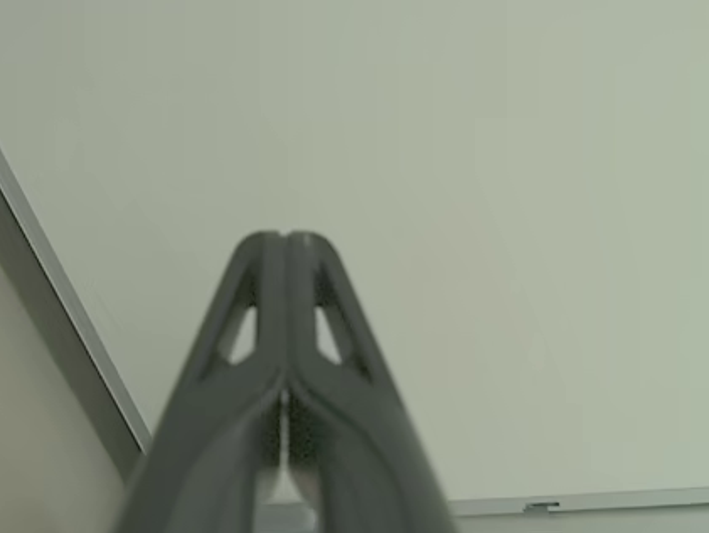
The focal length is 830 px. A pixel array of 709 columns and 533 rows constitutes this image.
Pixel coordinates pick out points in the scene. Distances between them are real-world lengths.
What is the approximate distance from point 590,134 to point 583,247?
0.359 feet

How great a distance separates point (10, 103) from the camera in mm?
662

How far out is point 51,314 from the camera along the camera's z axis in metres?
0.88

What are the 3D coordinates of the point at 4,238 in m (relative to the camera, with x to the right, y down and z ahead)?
(-0.361, -0.029, 0.814)

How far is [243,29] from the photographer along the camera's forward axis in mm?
609

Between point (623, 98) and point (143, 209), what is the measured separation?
0.41 m

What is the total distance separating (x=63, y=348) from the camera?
89.7 centimetres

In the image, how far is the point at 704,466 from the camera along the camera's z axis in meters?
0.86

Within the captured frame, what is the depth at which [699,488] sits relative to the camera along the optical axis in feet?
2.90

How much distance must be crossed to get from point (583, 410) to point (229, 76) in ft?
1.55

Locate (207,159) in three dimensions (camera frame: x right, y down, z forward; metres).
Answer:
(-0.123, -0.092, 0.682)

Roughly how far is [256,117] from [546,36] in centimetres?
22.8

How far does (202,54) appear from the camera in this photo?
2.045 feet

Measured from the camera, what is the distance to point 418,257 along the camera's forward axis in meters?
0.73

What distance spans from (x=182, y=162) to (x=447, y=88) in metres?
0.23

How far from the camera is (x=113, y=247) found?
0.75 m

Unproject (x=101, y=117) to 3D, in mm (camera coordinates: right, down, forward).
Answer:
(-211, -127, 664)

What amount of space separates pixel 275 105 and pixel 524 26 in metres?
0.20
